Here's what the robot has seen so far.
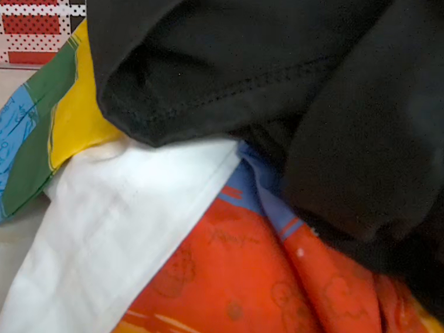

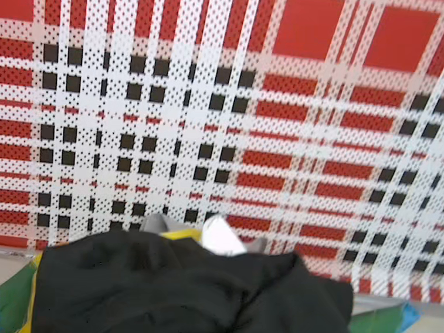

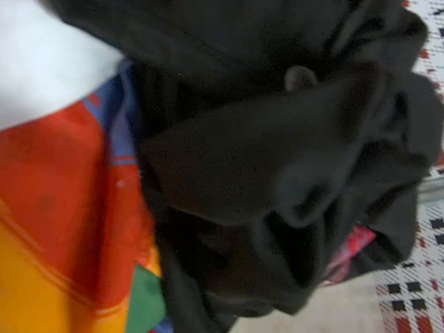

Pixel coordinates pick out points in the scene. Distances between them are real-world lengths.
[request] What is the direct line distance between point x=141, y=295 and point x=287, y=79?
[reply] about 11.9 centimeters
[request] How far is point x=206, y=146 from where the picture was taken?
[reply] about 13.1 centimeters
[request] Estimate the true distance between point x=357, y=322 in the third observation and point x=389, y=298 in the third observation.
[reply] about 23.7 centimeters
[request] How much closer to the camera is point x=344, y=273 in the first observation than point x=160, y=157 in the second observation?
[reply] 40.0 centimeters
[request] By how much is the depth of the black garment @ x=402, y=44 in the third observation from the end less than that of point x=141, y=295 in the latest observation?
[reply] 9.1 centimeters
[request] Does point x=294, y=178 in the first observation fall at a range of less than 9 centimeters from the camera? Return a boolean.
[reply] false
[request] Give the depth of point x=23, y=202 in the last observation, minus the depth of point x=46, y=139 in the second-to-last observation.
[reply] -36.8 centimeters
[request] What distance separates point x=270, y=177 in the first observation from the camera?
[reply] about 16.4 centimeters
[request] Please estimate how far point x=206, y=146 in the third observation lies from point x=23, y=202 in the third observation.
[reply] about 6.8 centimeters
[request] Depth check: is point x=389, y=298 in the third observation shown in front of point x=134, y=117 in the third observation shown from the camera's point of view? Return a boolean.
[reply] false
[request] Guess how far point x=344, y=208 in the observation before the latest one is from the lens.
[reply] about 65.1 centimeters
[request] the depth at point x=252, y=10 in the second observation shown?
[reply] about 49.1 centimeters
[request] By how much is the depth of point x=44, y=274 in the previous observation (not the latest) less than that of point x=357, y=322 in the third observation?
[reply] 46.2 centimeters
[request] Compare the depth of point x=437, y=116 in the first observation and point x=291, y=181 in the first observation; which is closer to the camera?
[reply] point x=437, y=116 in the first observation
